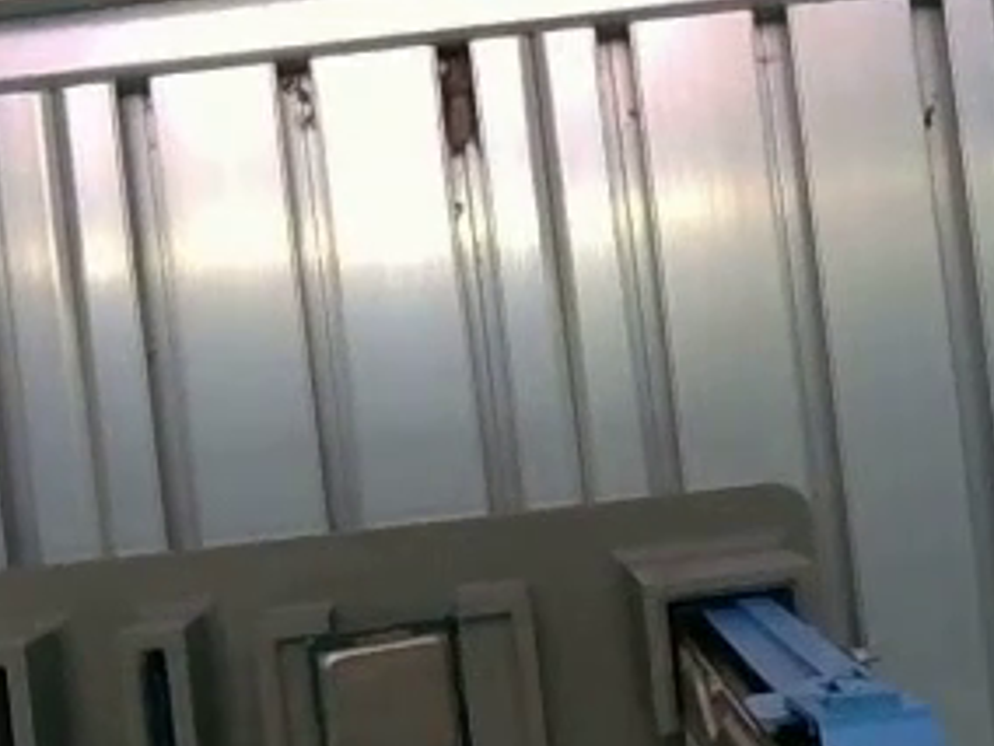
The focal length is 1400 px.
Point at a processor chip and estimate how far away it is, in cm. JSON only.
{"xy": [390, 705], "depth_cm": 32.5}
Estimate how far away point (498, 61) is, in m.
0.35
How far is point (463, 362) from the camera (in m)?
0.34
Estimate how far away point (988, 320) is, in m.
0.35
